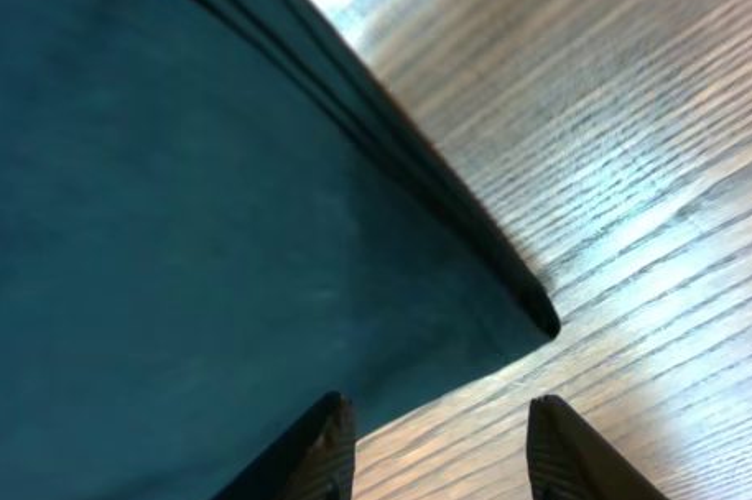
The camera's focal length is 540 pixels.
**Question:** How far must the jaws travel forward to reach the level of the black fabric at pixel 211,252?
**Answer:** 2.9in

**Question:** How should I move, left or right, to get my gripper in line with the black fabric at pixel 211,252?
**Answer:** left

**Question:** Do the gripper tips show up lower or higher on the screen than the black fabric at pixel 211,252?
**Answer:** lower

